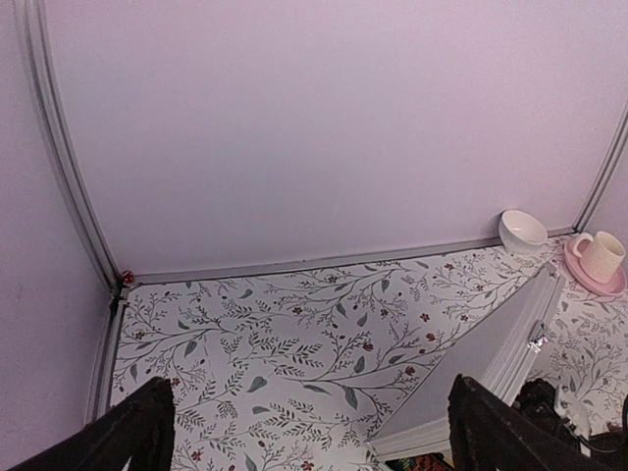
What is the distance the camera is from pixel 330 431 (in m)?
0.378

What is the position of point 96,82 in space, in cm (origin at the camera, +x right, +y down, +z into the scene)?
(-29.1, -20.1, 36.0)

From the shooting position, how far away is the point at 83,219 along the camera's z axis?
463 mm

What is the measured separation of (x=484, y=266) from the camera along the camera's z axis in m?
0.627

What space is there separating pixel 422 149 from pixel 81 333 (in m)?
0.641

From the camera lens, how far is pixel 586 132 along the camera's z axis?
570mm

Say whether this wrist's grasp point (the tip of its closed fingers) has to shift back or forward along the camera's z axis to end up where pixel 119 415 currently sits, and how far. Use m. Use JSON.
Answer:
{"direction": "back", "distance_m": 0.027}

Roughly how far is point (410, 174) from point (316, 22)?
0.302 meters

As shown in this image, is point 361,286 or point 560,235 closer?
point 361,286

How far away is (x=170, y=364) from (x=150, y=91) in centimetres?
38.8

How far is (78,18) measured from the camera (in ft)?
0.972

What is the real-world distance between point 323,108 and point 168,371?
1.450ft

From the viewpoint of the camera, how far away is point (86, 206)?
1.520 feet

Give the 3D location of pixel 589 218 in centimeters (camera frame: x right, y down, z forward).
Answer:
(81.3, -3.7, 74.3)

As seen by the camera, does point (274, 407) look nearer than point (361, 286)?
Yes

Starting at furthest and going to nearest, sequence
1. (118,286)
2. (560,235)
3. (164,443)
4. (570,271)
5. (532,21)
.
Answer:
(560,235) → (570,271) → (118,286) → (532,21) → (164,443)

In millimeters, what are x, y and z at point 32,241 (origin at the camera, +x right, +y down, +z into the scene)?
(-366, 14, 335)

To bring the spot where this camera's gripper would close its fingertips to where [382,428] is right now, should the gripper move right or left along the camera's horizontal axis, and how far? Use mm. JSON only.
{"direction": "right", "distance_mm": 86}

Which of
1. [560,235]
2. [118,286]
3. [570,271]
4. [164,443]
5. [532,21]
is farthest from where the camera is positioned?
[560,235]

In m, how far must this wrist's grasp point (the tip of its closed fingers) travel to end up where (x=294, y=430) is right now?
0.350

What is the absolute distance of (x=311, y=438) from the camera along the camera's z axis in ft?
1.214

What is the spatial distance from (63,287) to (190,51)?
1.265 feet

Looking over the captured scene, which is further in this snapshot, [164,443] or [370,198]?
[370,198]

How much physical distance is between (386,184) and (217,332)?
1.215 feet

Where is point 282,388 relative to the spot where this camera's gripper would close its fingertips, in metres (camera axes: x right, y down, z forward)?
(-0.040, 0.164, 0.331)

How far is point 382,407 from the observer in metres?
0.405

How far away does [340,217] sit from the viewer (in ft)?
1.943
